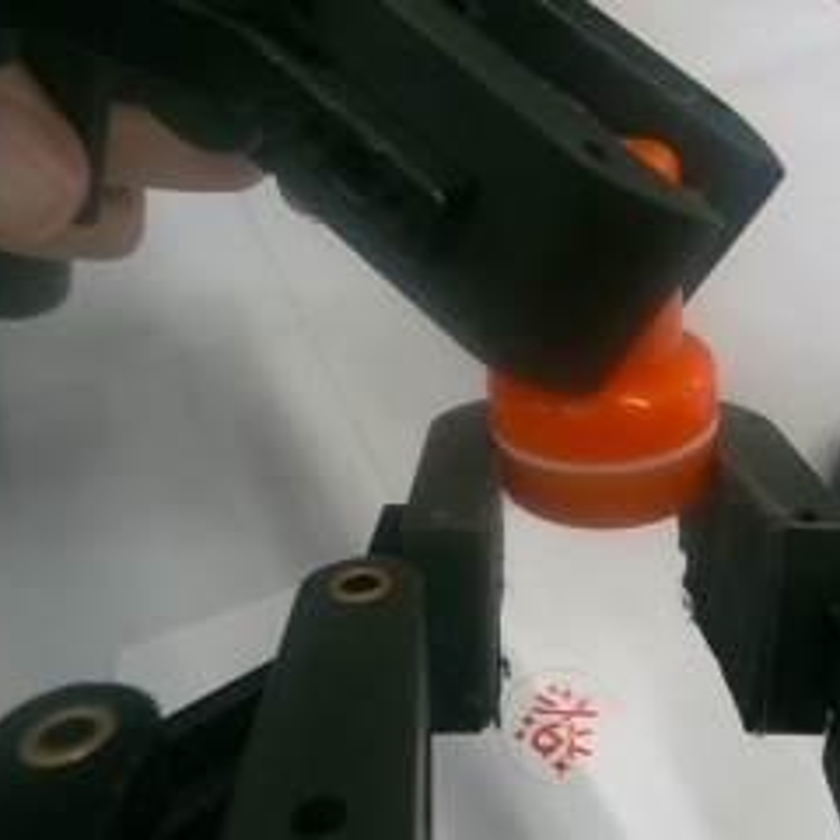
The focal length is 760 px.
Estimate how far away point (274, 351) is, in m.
0.228
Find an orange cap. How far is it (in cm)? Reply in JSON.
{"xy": [607, 449], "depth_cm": 7.0}
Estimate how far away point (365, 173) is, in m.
0.068
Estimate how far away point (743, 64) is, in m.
0.388
